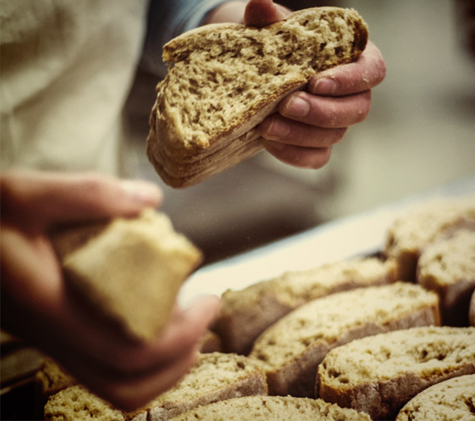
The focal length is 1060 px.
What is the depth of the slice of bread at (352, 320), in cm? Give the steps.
Opposite edges: (268, 389), (437, 294)
Actual size ~ 11.9 cm
Size in the image = sqrt((437 - 268)**2 + (389 - 294)**2) = 194 px
Distance = focal length * actual size / size in the image = 1060 * 11.9 / 194 = 65.0 cm
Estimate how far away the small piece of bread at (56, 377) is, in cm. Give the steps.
Opposite edges: (45, 358), (75, 384)
Actual size ~ 2.3 cm
Size in the image = sqrt((75 - 45)**2 + (384 - 358)**2) = 40 px
Distance = focal length * actual size / size in the image = 1060 * 2.3 / 40 = 61.0 cm
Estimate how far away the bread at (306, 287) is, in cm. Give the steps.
Opposite edges: (219, 344), (391, 260)
Actual size ~ 12.3 cm
Size in the image = sqrt((391 - 219)**2 + (344 - 260)**2) = 191 px
Distance = focal length * actual size / size in the image = 1060 * 12.3 / 191 = 68.3 cm
